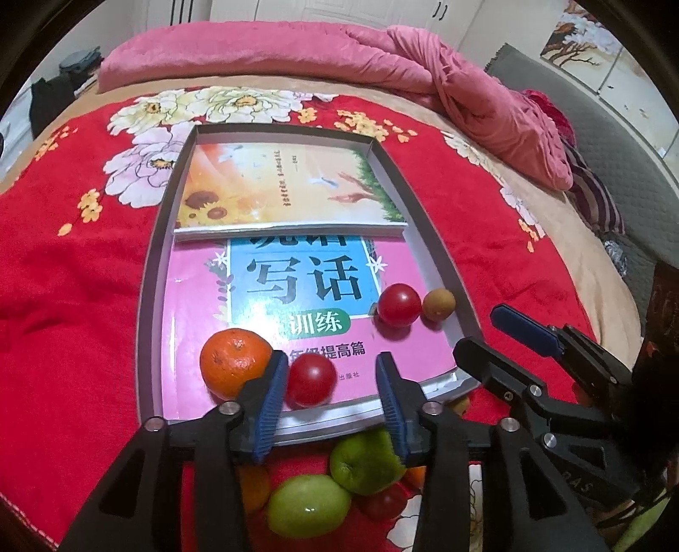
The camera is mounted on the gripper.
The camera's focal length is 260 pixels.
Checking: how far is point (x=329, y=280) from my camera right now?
7.7 inches
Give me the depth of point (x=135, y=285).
5.9 inches
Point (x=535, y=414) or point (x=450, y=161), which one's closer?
Point (x=535, y=414)
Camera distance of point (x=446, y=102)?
20.4 inches
